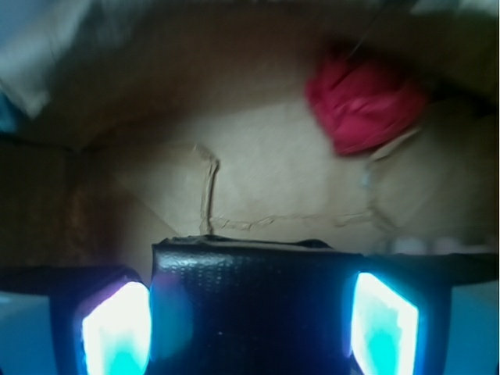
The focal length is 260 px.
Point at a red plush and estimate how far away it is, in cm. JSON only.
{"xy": [362, 105], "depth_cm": 12.0}
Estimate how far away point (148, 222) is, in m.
0.18
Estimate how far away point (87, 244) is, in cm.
19.2
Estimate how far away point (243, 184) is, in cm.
17.3
